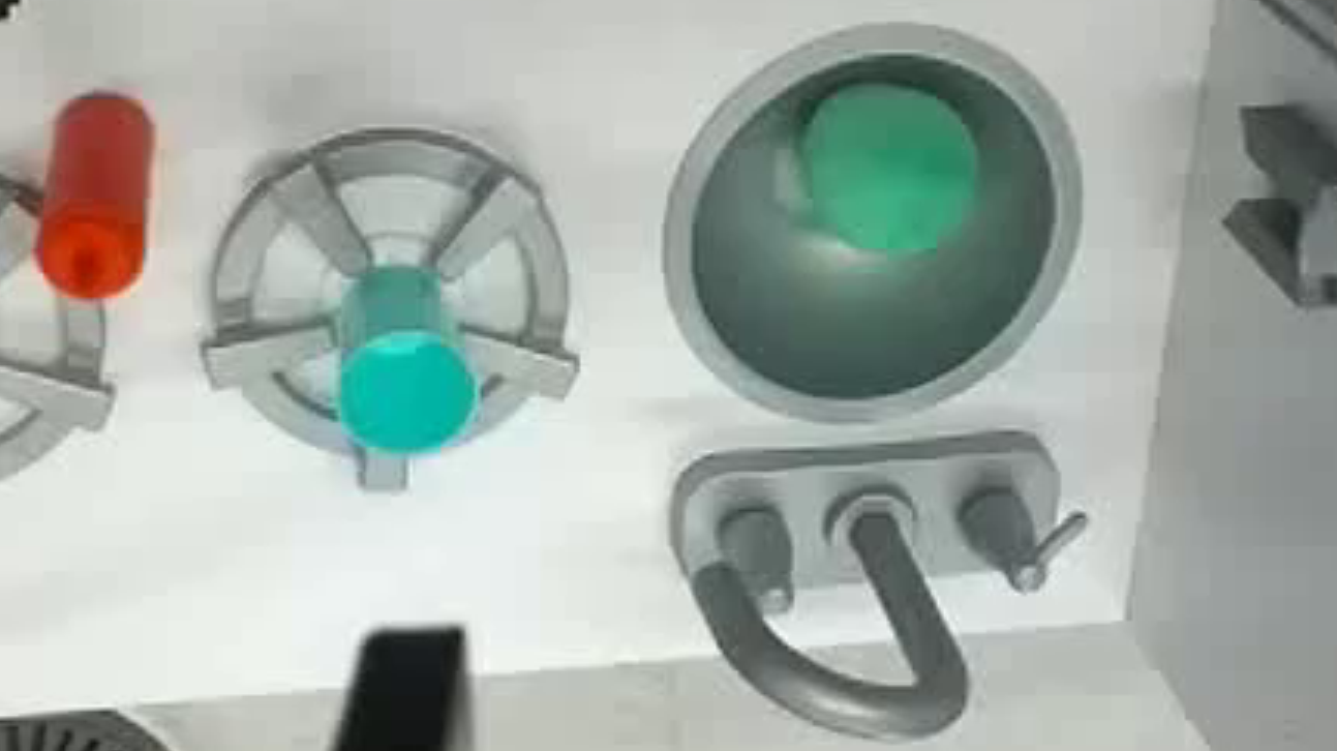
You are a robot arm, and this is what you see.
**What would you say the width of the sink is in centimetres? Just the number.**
16.8

